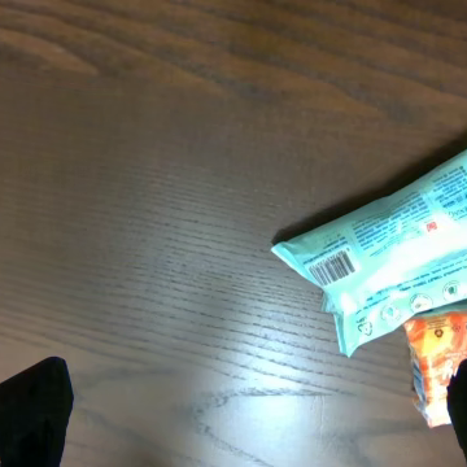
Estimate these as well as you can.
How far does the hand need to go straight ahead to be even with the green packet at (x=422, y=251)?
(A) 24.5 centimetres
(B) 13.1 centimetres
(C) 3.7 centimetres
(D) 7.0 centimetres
B
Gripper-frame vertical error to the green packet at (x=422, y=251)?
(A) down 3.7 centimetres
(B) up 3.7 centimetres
A
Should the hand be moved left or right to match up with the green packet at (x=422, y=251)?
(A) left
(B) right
B
